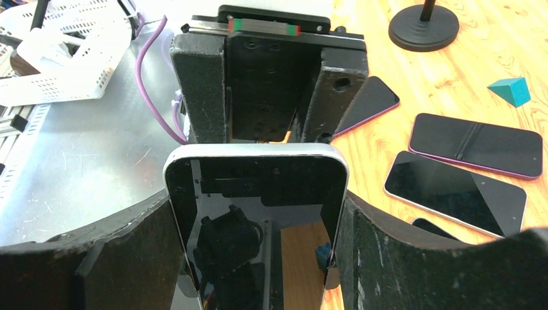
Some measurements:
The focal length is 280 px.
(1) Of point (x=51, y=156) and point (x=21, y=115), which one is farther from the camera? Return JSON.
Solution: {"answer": "point (x=21, y=115)"}
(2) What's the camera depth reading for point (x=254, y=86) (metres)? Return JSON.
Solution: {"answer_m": 0.135}
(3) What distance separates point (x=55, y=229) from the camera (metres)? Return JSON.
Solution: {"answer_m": 0.440}
